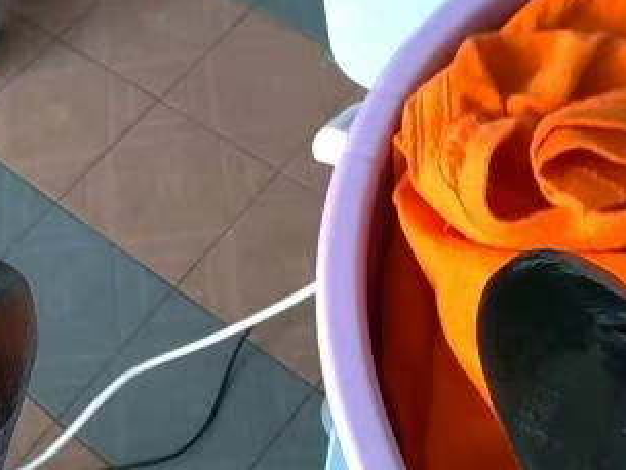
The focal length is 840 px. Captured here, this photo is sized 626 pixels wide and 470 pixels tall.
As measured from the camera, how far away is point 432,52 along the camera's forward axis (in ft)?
0.919

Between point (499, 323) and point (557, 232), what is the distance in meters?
0.130

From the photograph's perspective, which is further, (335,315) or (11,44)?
(11,44)

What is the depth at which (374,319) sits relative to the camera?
245 mm

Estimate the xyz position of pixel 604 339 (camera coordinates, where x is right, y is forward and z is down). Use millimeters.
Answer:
(26, 78, 9)

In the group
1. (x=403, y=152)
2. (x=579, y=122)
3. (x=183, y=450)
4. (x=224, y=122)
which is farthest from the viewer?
(x=224, y=122)

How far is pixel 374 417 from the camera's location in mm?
219

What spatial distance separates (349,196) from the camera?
254 mm

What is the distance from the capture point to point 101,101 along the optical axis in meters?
0.996

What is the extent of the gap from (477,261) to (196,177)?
2.431 ft

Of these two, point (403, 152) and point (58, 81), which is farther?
point (58, 81)

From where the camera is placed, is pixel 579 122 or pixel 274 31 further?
pixel 274 31

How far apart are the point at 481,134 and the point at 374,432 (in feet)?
0.280

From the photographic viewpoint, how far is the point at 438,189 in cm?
24.2

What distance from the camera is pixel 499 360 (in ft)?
0.322

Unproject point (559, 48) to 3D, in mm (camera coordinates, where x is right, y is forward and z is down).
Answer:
(76, 270, -58)

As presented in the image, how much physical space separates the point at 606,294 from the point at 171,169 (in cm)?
89.1

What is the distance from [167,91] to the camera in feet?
3.286

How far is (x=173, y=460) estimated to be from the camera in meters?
0.805

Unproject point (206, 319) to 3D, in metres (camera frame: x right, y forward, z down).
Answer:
(-0.113, 0.874, 0.090)

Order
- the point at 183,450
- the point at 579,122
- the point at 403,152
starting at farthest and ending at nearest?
the point at 183,450 > the point at 403,152 > the point at 579,122

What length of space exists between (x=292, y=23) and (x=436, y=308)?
0.846m

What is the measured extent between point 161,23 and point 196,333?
16.57 inches
